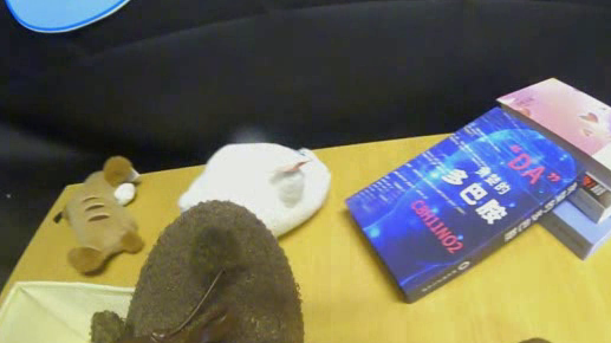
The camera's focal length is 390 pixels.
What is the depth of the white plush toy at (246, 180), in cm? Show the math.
True size ≈ 15.6 cm
Edge pixels: (204, 169), (323, 201)
Apparent size = √((323 − 204)² + (201 − 169)²) = 123 px
Depth = focal length × true size ÷ apparent size = 390 × 15.6 ÷ 123 = 49.5 cm
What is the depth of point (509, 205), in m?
0.375
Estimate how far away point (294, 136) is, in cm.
71.1
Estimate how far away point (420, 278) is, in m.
0.373
